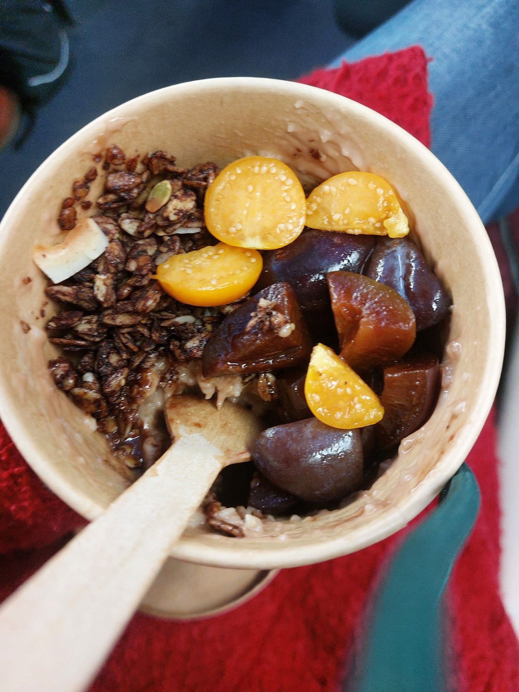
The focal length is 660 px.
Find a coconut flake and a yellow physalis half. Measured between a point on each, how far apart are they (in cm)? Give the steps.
Coconut flake: at (71, 251), depth ≈ 11.8 cm
Yellow physalis half: at (210, 274), depth ≈ 12.3 cm
Difference in the image plane ≈ 2.5 cm
Depth difference = 12.3 − 11.8 = 0.5 cm
Distance = √(difference in the image plane² + depth difference²) = √(2.5² + 0.5²) = 2.5 cm
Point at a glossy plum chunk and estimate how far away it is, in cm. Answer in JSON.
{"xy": [315, 267], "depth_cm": 12.4}
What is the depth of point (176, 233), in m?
0.13
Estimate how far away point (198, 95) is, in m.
0.12
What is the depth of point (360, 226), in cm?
12.5
